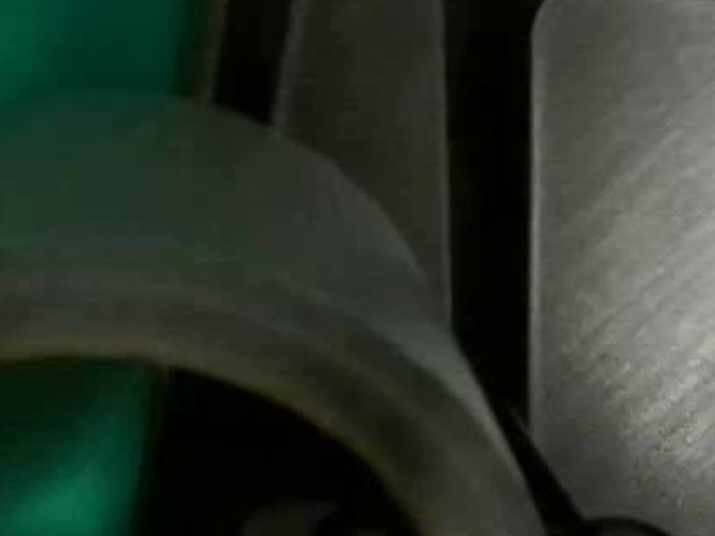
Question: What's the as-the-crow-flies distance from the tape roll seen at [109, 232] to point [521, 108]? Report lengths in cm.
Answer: About 6.8 centimetres

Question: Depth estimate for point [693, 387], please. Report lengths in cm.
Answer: About 19.7 centimetres

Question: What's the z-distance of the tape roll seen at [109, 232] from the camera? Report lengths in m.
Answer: About 0.113 metres

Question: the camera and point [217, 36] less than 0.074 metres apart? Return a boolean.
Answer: False

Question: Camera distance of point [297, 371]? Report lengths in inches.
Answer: About 4.5 inches

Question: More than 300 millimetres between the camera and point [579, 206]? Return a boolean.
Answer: False

